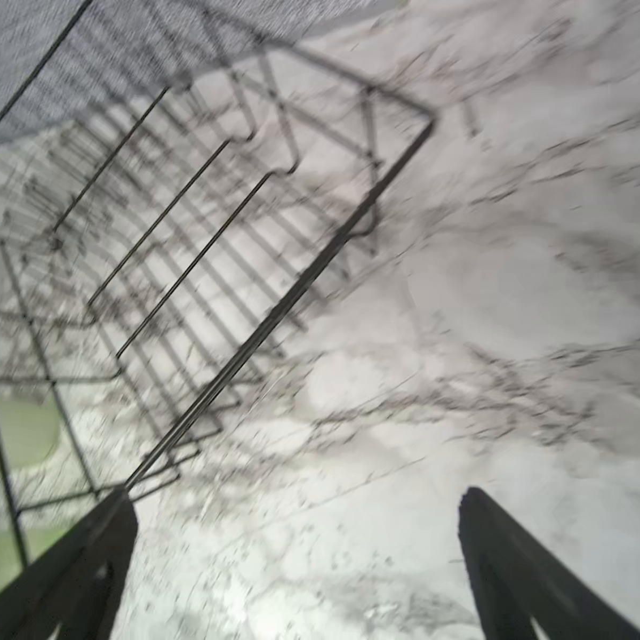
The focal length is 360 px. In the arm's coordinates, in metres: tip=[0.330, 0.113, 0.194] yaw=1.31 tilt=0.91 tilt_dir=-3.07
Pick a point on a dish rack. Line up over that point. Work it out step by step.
Dish rack: pixel (179, 169)
Spot straight below the gripper: (390, 476)
Error right in the picture ~ -0.217 m
Error up in the picture ~ 0.318 m
Picture right, in the arm's axes = (cos(yaw), sin(yaw)) = (cos(1.31), sin(1.31)) = (0.258, 0.966)
Picture up, in the arm's axes = (-sin(yaw), cos(yaw)) = (-0.966, 0.258)
Move = error right * picture right + error up * picture up = -0.217 * (0.258, 0.966) + 0.318 * (-0.966, 0.258) = (-0.363, -0.128) m
Goal = tip + move = (0.330, 0.113) + (-0.363, -0.128) = (-0.033, -0.015) m
Distance to move = sqrt((-0.363)**2 + (-0.128)**2) = 0.385 m
Already lined up (within 0.02 m)? 0.385 >= 0.02, so no
